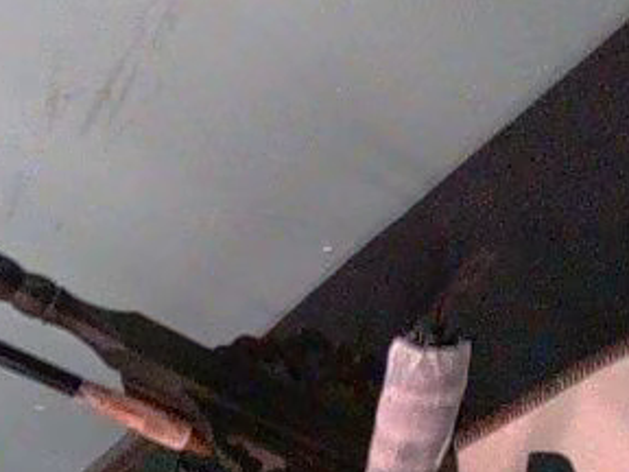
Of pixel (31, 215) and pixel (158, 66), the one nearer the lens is pixel (158, 66).
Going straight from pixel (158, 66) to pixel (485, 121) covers 16 cm.
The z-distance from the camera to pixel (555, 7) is 36 cm.
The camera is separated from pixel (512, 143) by 39 cm.
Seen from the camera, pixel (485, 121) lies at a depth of 41 cm.
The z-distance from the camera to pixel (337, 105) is 41 cm.
